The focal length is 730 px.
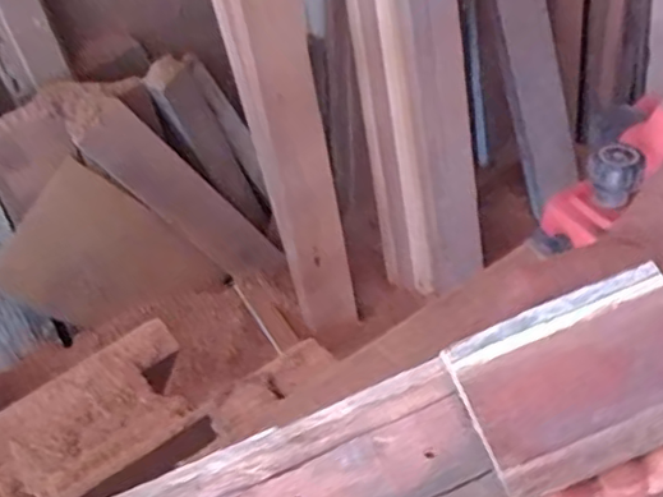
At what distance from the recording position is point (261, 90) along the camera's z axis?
1.307m

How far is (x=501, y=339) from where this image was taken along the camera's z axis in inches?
10.02

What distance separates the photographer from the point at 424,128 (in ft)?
4.457

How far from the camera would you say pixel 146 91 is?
126.4 cm

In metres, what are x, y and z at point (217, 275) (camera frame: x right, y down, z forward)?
(-0.229, 0.054, 1.476)

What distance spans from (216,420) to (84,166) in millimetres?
821

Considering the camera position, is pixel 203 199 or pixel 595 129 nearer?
pixel 203 199

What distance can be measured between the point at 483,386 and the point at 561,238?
35.9 cm

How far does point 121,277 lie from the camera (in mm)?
1365

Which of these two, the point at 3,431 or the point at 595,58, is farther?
the point at 595,58

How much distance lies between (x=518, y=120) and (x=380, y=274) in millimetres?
446

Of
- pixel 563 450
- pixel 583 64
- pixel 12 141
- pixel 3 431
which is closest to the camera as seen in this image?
pixel 563 450

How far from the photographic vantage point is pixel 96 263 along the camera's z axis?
1.326 metres

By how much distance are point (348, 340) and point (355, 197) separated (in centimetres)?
35.7

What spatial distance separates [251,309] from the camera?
1.435m

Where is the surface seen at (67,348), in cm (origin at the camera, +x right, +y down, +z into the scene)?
(-48.4, 18.3, 133.7)

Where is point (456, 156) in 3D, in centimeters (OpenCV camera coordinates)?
(23.5, -17.2, 138.4)

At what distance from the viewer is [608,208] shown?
575mm

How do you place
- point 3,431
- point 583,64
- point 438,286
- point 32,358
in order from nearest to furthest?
1. point 3,431
2. point 32,358
3. point 438,286
4. point 583,64

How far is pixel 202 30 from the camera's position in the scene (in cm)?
152.5

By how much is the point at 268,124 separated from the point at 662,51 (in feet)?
3.613

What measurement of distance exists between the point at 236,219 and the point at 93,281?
306mm

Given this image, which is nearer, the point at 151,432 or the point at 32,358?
the point at 151,432
